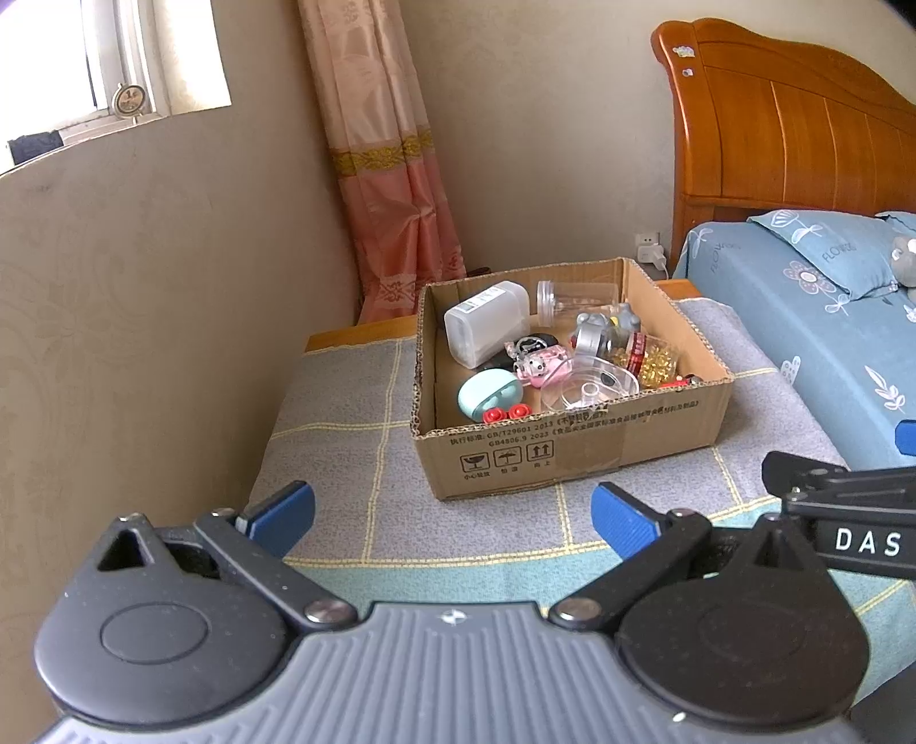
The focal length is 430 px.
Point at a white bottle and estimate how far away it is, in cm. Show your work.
Location: (491, 319)
Edge pixels: (449, 345), (529, 301)
Size in the image = √((529 − 449)² + (345 − 301)²) = 91 px
Physical size ≈ 9.4 cm
Distance = focal length × physical size ÷ size in the image = 430 × 9.4 ÷ 91 = 44.4 cm
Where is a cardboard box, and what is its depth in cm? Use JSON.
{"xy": [465, 458], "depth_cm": 30.5}
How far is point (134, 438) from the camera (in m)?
0.29
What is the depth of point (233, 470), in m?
0.44
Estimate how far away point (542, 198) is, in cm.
117.8
